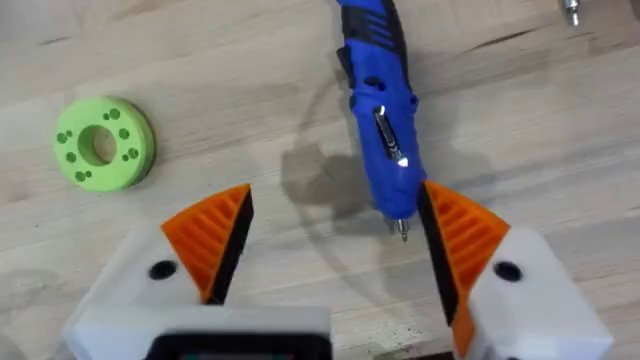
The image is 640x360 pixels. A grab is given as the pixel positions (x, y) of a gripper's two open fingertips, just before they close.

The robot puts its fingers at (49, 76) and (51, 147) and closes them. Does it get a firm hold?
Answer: No

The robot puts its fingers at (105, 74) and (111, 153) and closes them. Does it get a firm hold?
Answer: Yes

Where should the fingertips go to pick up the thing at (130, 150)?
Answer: [[102, 139], [116, 202]]

